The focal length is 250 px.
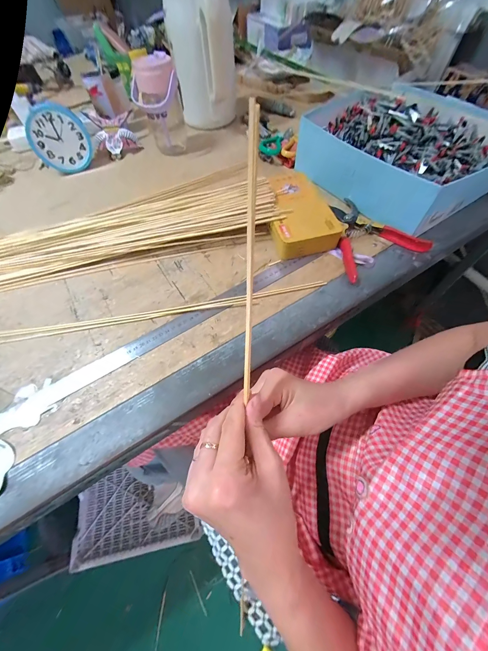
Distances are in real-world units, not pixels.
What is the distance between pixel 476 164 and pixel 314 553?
0.676 m

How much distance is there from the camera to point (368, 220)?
17.55 inches

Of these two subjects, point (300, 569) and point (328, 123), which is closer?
point (300, 569)

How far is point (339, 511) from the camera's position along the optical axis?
297mm

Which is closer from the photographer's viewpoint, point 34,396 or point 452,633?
point 452,633

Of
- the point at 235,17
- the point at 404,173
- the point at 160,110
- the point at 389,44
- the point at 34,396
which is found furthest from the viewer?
the point at 235,17

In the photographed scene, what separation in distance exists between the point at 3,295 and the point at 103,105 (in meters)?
0.526

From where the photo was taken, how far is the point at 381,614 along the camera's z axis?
18.4cm

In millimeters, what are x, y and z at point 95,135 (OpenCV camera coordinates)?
(-365, -464, 620)

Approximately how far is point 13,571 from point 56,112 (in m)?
1.047

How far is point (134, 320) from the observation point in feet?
1.258

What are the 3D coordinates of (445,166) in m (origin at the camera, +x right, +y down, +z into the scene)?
(0.379, -0.296, 0.471)

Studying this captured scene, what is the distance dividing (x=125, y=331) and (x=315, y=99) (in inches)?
33.03

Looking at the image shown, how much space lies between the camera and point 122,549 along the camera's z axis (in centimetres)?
69.6

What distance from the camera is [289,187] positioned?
472 mm

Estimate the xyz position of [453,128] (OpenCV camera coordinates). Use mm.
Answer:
(412, -384, 494)

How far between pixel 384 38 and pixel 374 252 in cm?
60.9

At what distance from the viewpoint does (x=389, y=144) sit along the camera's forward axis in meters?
0.507

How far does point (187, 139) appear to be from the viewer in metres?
0.652

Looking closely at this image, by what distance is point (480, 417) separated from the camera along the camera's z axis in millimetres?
194

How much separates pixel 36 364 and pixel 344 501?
445 mm

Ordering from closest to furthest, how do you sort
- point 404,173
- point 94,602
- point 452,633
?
point 452,633, point 404,173, point 94,602
